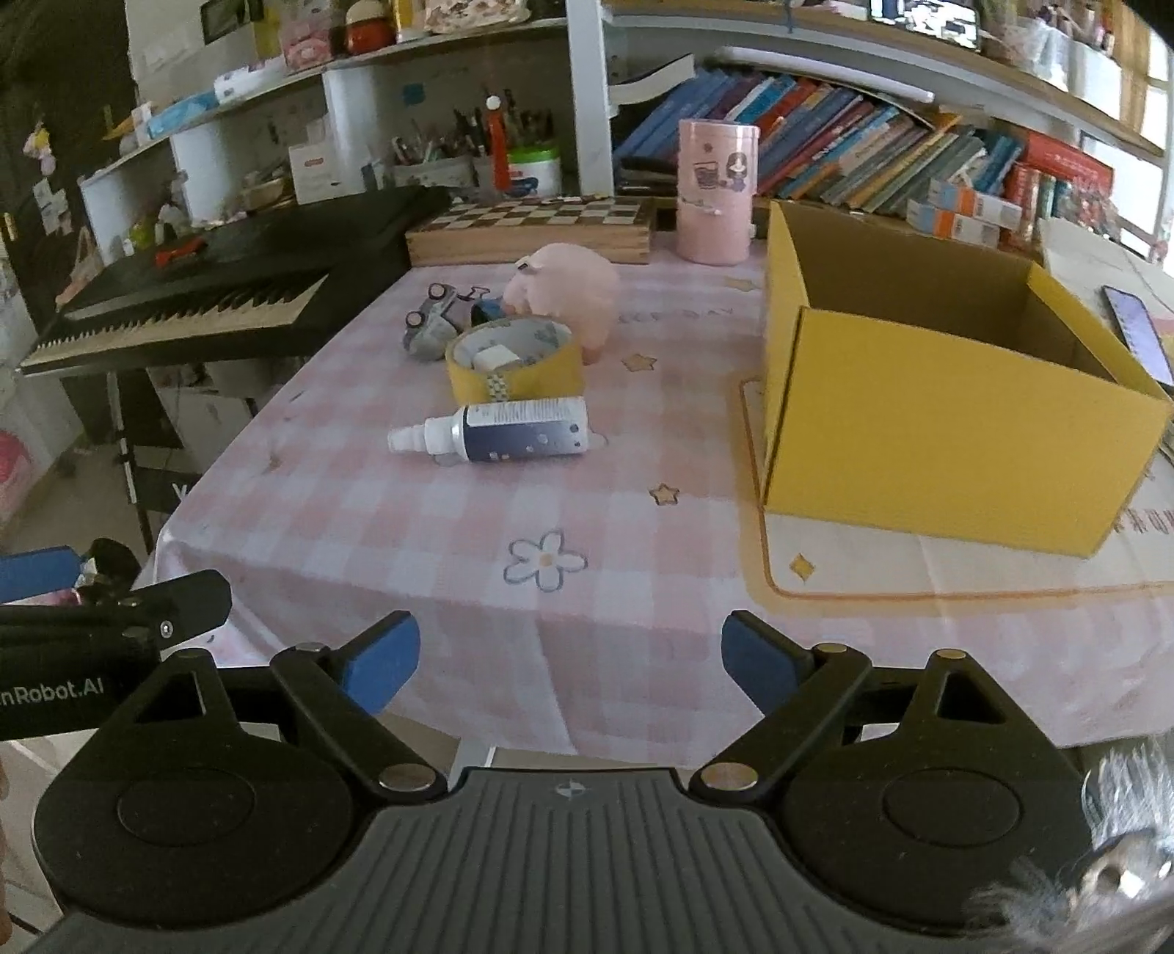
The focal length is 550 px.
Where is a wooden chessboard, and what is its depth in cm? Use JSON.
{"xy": [613, 227], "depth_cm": 54.3}
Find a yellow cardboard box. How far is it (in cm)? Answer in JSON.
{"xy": [943, 392], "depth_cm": 20.2}
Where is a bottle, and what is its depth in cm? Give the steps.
Location: (552, 425)
Edge pixels: (485, 403), (490, 461)
Apparent span = √((490 - 485)² + (461 - 403)²) = 58 px
Physical span ≈ 3.4 cm
Depth = focal length · physical span / apparent span = 550 · 3.4 / 58 = 32.2 cm
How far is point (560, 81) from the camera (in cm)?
75.8
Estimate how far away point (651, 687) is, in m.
0.266
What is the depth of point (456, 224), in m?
0.591
